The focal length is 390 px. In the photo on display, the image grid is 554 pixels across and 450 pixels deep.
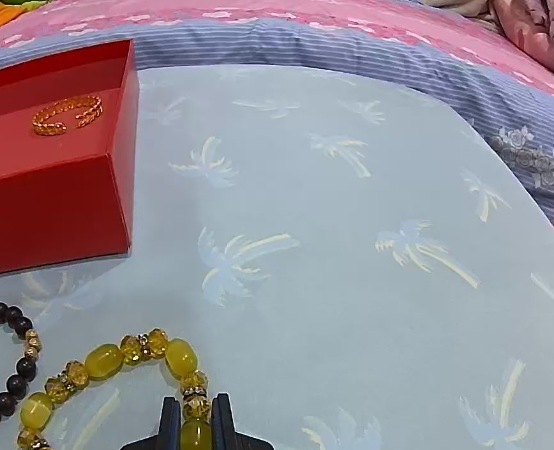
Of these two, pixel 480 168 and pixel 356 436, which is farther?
pixel 480 168

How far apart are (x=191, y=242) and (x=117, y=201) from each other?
0.142 ft

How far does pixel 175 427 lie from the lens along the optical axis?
0.09 metres

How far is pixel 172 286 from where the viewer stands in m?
0.16

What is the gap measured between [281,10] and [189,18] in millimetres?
150

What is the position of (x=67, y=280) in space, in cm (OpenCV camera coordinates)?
(-9.1, 2.2, 15.5)

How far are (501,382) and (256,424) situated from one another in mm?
104

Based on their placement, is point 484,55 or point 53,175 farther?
point 484,55

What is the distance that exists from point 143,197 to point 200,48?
0.28m

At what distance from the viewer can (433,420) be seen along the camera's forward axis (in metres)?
0.12

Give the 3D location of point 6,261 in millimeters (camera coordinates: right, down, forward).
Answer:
(-120, 11, 148)

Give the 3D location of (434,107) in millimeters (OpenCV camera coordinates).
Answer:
(156, -120, 357)

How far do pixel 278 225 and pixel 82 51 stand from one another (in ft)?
0.85

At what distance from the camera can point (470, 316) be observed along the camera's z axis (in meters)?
0.16

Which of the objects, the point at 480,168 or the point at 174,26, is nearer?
the point at 480,168

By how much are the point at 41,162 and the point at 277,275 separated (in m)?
0.18

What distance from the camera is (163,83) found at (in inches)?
13.42

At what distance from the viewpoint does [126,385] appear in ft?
0.40

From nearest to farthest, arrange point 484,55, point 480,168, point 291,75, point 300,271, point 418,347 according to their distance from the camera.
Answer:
point 418,347, point 300,271, point 480,168, point 291,75, point 484,55

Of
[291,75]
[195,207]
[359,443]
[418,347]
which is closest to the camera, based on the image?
[359,443]

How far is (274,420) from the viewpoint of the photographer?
11.9cm

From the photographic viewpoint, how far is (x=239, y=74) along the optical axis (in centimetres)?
36.5

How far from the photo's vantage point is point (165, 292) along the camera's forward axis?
0.509 feet
